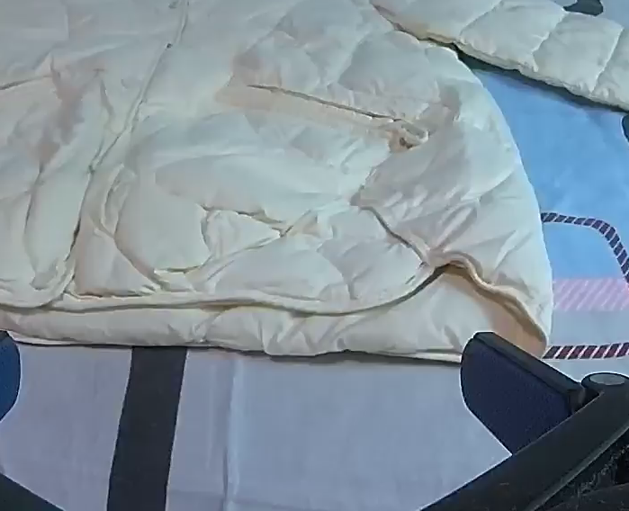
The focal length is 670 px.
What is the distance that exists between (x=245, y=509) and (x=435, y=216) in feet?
0.550

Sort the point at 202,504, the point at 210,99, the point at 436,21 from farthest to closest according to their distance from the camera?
the point at 436,21 > the point at 210,99 > the point at 202,504

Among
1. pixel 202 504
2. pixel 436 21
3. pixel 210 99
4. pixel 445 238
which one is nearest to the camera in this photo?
pixel 202 504

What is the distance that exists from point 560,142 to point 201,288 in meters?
0.280

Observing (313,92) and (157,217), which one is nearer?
(157,217)

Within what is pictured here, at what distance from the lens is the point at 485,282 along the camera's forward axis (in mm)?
301

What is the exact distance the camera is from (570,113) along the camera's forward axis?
47.0 cm

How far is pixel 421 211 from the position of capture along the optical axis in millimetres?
339

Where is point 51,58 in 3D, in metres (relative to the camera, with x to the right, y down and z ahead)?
(-0.198, -0.147, 0.463)

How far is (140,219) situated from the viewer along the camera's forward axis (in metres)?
0.323

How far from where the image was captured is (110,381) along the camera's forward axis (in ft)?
0.951

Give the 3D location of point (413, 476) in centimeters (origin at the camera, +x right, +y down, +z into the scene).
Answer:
(4.1, 9.0, 26.1)

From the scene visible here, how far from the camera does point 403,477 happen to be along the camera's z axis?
261 millimetres

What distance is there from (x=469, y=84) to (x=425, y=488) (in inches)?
11.35

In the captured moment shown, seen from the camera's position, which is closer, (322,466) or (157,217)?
(322,466)

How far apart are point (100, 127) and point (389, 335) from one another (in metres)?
0.217

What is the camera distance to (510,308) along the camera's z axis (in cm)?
30.0

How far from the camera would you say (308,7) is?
0.547 m

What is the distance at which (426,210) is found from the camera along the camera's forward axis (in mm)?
338

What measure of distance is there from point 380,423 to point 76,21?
0.448 metres

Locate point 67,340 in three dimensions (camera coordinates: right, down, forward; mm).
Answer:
(-116, 42, 302)

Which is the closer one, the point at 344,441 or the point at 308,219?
the point at 344,441

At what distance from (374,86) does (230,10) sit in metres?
0.188
